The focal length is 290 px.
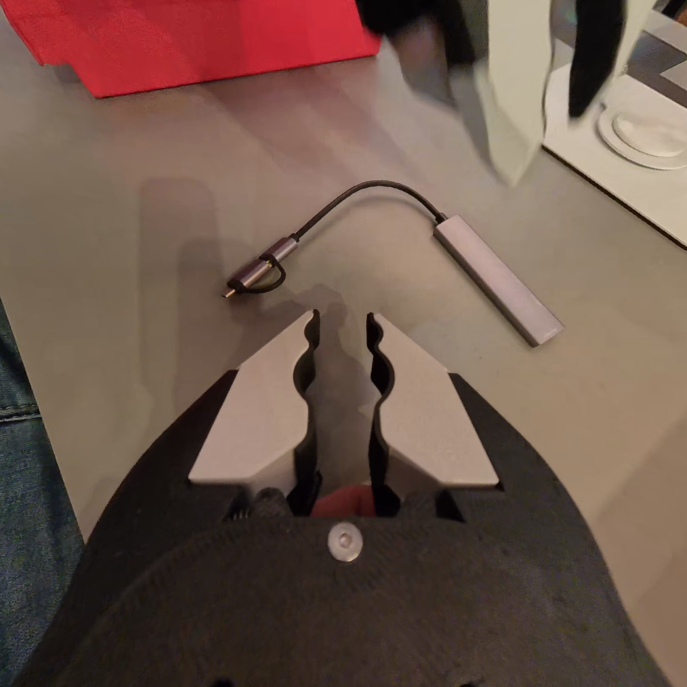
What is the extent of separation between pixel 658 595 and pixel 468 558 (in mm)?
175

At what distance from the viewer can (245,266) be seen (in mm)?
191

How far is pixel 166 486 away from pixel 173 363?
0.389 feet

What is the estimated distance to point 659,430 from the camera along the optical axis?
0.165 metres

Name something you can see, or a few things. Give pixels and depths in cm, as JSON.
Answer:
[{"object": "hub", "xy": [496, 280], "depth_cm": 19.3}, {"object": "adapter", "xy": [258, 269], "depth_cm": 17.5}, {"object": "red box", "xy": [208, 40], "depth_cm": 23.3}]

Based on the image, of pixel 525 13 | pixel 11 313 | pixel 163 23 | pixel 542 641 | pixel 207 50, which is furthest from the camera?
pixel 207 50

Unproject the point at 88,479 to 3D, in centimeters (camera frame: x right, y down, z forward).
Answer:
(-12.3, 6.6, 13.9)

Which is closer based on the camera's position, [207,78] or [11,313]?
[11,313]

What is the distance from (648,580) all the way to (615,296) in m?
0.164

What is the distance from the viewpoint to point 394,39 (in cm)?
10.2

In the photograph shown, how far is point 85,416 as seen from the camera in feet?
0.490

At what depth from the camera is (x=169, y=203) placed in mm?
206

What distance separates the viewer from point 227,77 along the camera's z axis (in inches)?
10.22

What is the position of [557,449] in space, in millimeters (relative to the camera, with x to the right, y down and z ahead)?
(117, 58, 158)

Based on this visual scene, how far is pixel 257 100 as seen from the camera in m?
0.256

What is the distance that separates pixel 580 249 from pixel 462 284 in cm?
10.1

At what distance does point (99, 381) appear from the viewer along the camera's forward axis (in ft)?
0.513

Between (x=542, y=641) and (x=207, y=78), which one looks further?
(x=207, y=78)
